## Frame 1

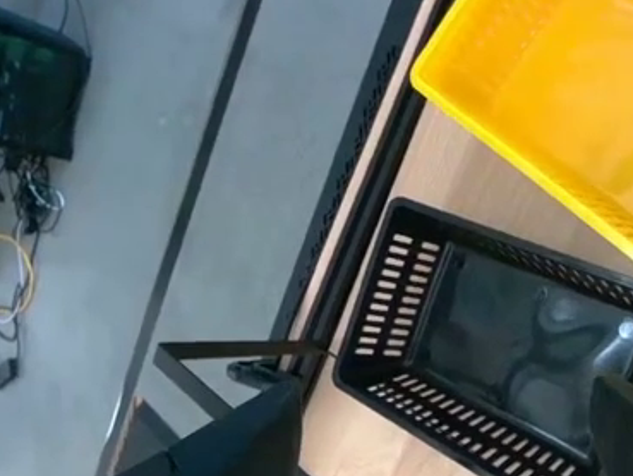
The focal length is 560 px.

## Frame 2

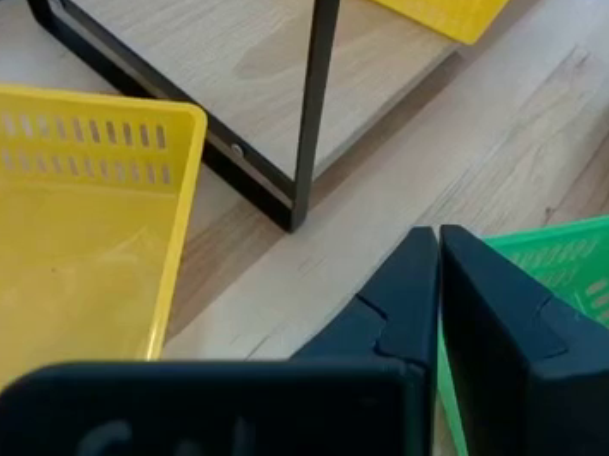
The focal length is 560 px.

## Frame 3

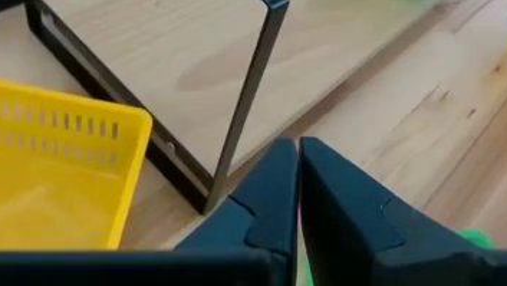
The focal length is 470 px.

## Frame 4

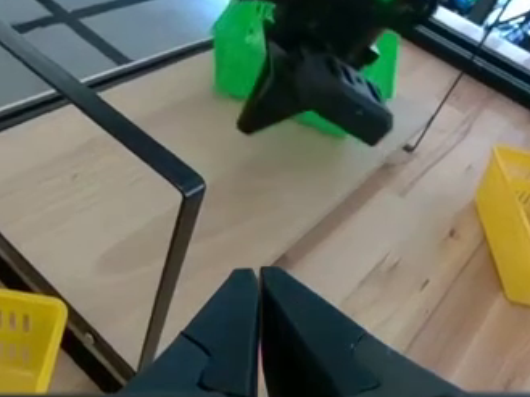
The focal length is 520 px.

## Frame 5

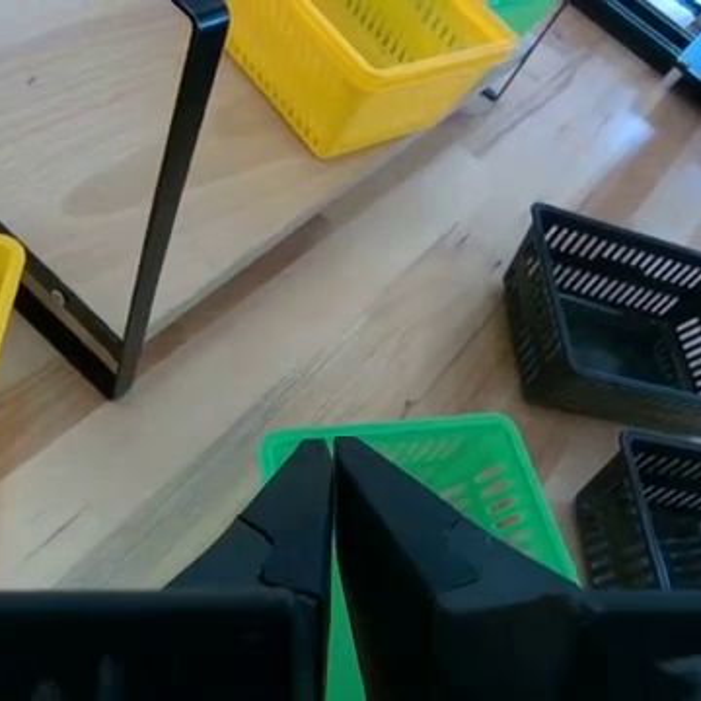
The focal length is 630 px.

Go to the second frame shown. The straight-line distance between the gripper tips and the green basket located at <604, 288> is 19.9 cm.
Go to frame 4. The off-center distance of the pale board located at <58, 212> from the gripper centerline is 10.5 cm left.
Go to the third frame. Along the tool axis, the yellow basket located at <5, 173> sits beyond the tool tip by 14.7 cm.
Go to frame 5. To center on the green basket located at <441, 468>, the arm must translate right.
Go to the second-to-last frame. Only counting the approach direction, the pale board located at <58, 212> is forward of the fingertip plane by 21.0 cm.
